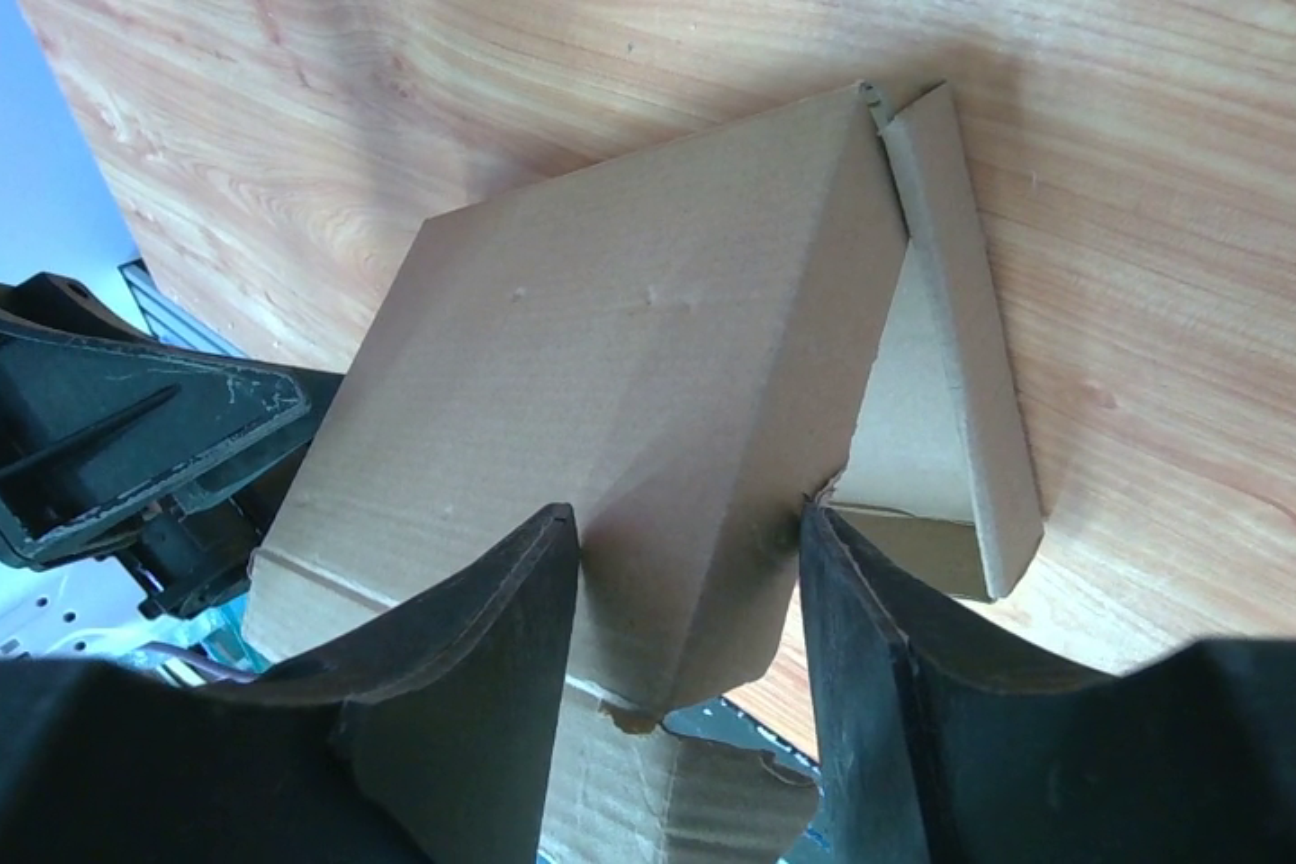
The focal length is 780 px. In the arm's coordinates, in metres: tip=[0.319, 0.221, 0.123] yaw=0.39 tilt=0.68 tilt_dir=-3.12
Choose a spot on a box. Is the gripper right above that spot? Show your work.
Box: pixel (690, 324)
Where the gripper would land: (654, 521)
Gap right in the picture: about -0.015 m, after correcting for the viewing angle (in raw pixels, the point is right of the landing spot)
Gap up in the picture: about 0.024 m
Picture right, in the arm's axes = (cos(yaw), sin(yaw)) = (cos(0.39), sin(0.39)) = (0.925, 0.380)
Picture up, in the arm's axes = (-sin(yaw), cos(yaw)) = (-0.380, 0.925)
Move = gap right * picture right + gap up * picture up = -0.015 * (0.925, 0.380) + 0.024 * (-0.380, 0.925) = (-0.023, 0.017) m
Goal = tip + move = (0.319, 0.221) + (-0.023, 0.017) = (0.296, 0.238) m
Length of the move = sqrt((-0.023)^2 + 0.017^2) = 0.029 m
Lined up (within 0.02 m)? 0.029 >= 0.02, so no
